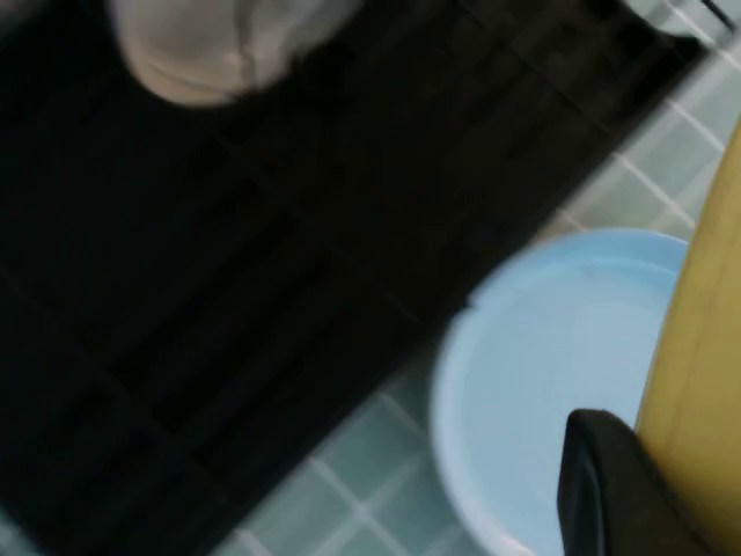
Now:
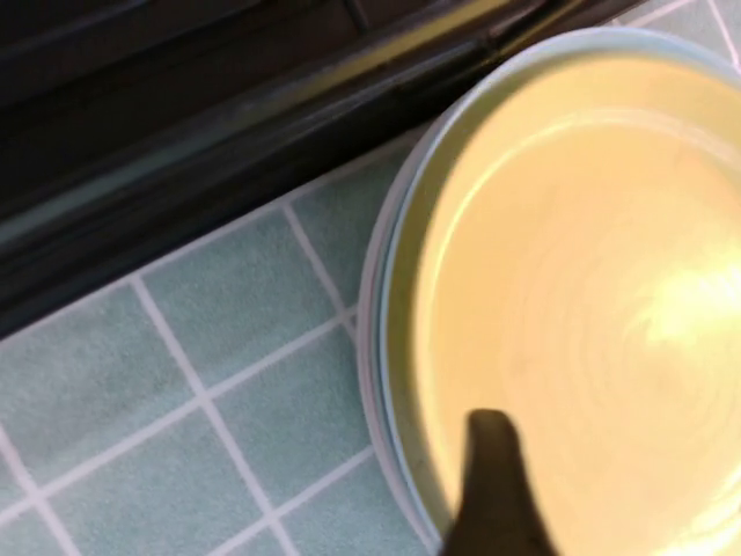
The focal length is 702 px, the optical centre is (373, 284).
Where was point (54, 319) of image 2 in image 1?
[296, 504]
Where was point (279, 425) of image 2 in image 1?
[433, 531]
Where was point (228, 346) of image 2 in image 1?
[390, 492]
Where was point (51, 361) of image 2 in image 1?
[301, 528]
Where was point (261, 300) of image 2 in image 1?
[400, 460]
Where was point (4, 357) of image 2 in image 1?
[278, 532]
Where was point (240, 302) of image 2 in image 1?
[389, 465]
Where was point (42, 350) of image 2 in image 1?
[295, 523]
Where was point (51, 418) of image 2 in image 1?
out of view
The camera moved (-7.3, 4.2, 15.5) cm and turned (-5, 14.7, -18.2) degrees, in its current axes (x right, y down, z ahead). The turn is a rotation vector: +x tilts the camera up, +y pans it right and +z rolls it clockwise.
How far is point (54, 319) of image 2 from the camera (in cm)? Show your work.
Match in image 1: (296, 504)
Lens distortion: small
Without the rotation = (296, 504) rotated by (5, -14.7, 18.2) degrees = (50, 387)
Parallax in y = 387 − 319 = 68 px
Pixels from centre = 387 − 284 = 103 px
Depth = (focal length × move down − pixels from centre × move ahead) / parallax = (702 × 4.2 − 103 × 15.5) / 68 = (2948.4 − 1596.5) / 68 = 1351.9 / 68 = 19.9 cm
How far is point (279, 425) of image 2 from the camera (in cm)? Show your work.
Match in image 1: (433, 531)
Lens distortion: small
Without the rotation = (433, 531) rotated by (5, -14.7, 18.2) degrees = (184, 448)
Parallax in x = 184 − 279 = -95 px
Pixels from centre = 184 − 373 = -189 px
Depth = (focal length × move right − pixels from centre × move ahead) / parallax = (702 × (-7.3) − (-189) × 15.5) / (-95) = (-5124.6 − (-2929.5)) / (-95) = -2195.1 / (-95) = 23.1 cm
